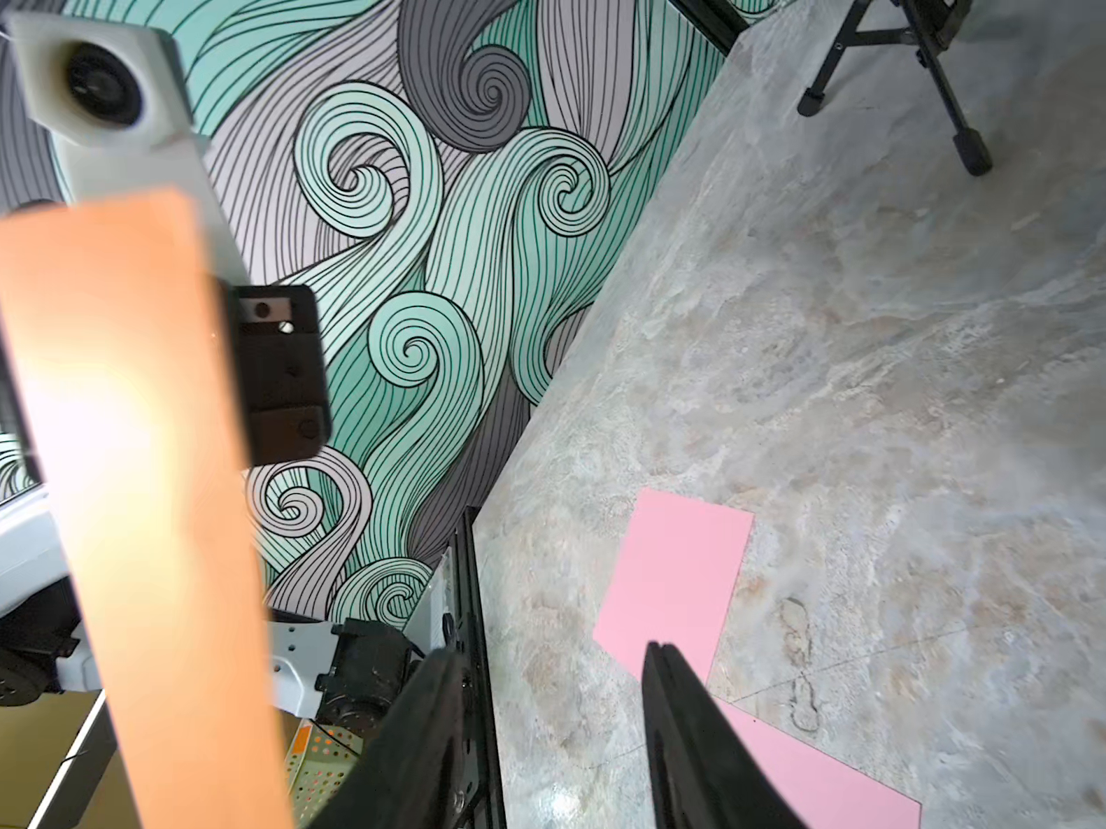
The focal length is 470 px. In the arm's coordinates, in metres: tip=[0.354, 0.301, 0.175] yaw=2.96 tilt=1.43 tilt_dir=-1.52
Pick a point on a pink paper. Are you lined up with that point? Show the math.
Pink paper: pixel (667, 599)
Going straight down, the gripper lands at: (990, 803)
Offset right in the image ≈ -0.124 m
Offset up in the image ≈ 0.123 m
Image right, in the arm's axes = (cos(yaw), sin(yaw)) = (cos(2.96), sin(2.96)) = (-0.984, 0.181)
Image up, in the arm's axes = (-sin(yaw), cos(yaw)) = (-0.181, -0.984)
Move = offset right * image right + offset up * image up = -0.124 * (-0.984, 0.181) + 0.123 * (-0.181, -0.984) = (0.100, -0.143) m
Target = tip + move = (0.354, 0.301) + (0.100, -0.143) = (0.454, 0.158) m
Length of the move = sqrt(0.100^2 + (-0.143)^2) = 0.174 m
Lined up (within 0.02 m)? 0.174 >= 0.02, so no
